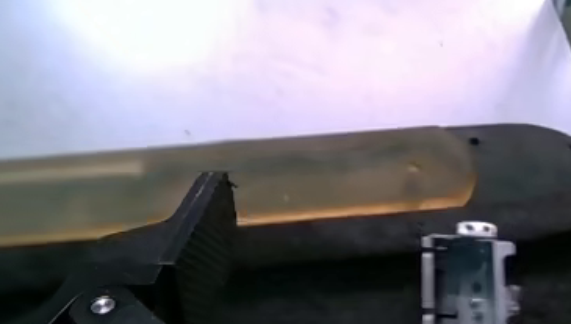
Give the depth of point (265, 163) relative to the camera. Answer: It's about 31.5 centimeters away.
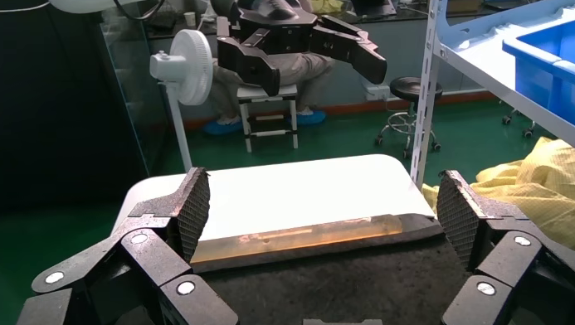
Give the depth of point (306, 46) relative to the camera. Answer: It's about 35.3 centimeters away.
